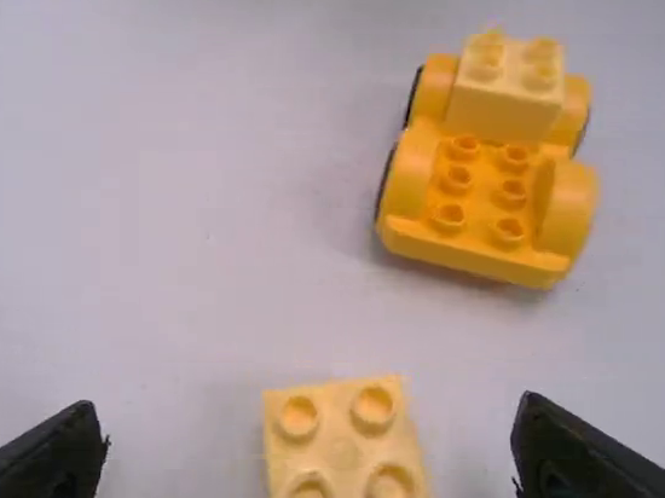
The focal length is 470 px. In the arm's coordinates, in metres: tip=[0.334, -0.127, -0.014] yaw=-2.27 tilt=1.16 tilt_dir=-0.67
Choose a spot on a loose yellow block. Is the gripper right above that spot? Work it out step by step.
Loose yellow block: pixel (348, 457)
Spot straight below the gripper: (308, 433)
Error right in the picture ≈ 0.009 m
Error up in the picture ≈ -0.004 m
Picture right, in the arm's axes = (cos(yaw), sin(yaw)) = (cos(-2.27), sin(-2.27)) = (-0.644, -0.765)
Picture up, in the arm's axes = (-sin(yaw), cos(yaw)) = (0.765, -0.644)
Move = error right · picture right + error up · picture up = 0.009 · (-0.644, -0.765) + (-0.004) · (0.765, -0.644) = (-0.009, -0.004) m
Target = tip + move = (0.334, -0.127) + (-0.009, -0.004) = (0.325, -0.131) m
Distance to move = √((-0.009)² + (-0.004)²) = 0.010 m
Lined up (within 0.02 m)? 0.010 < 0.02, so yes
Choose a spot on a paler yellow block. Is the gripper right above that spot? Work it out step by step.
Paler yellow block: pixel (508, 102)
Spot straight below the gripper: (308, 433)
Error right in the picture ≈ 0.063 m
Error up in the picture ≈ 0.092 m
Picture right, in the arm's axes = (cos(yaw), sin(yaw)) = (cos(-2.27), sin(-2.27)) = (-0.644, -0.765)
Picture up, in the arm's axes = (-sin(yaw), cos(yaw)) = (0.765, -0.644)
Move = error right · picture right + error up · picture up = 0.063 · (-0.644, -0.765) + 0.092 · (0.765, -0.644) = (0.030, -0.107) m
Target = tip + move = (0.334, -0.127) + (0.030, -0.107) = (0.364, -0.234) m
Distance to move = √(0.030² + (-0.107)²) = 0.111 m
Lined up (within 0.02 m)? 0.111 ≥ 0.02, so no
